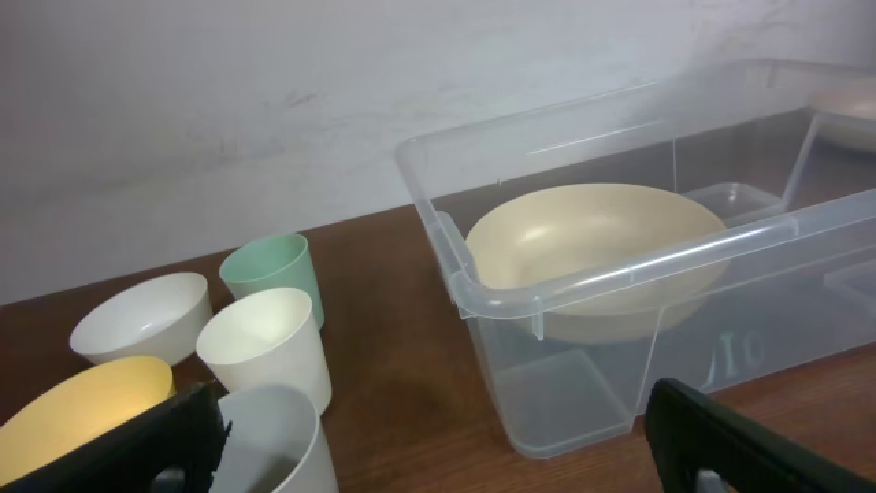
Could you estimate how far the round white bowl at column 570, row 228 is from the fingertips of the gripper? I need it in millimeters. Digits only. 358
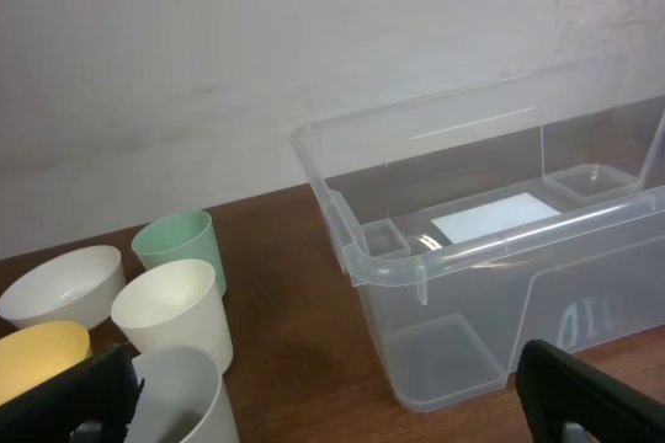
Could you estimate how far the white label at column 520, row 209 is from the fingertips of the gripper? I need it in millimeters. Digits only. 415
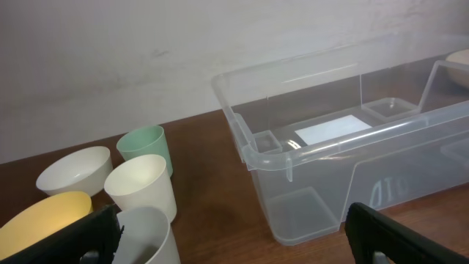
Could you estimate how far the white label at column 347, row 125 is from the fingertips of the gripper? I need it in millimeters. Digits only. 414
